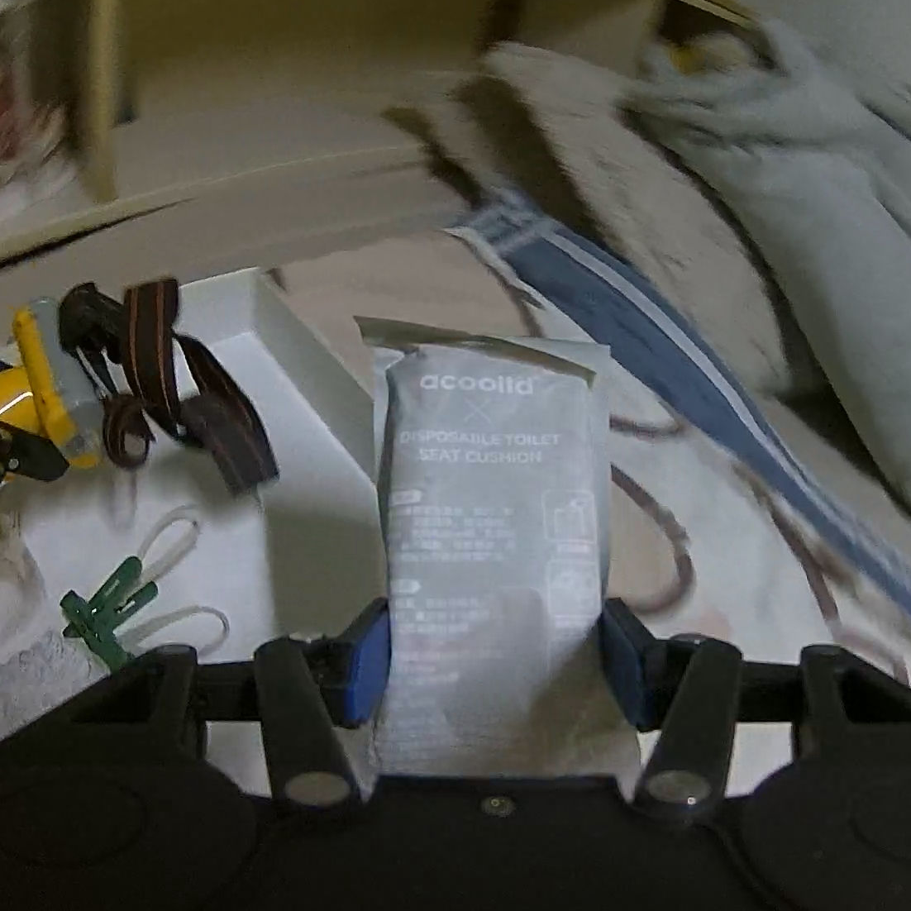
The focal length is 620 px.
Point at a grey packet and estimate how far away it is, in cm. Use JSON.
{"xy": [491, 436], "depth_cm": 14.1}
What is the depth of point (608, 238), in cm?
49.1
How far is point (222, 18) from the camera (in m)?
0.55
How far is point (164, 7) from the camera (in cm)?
48.8
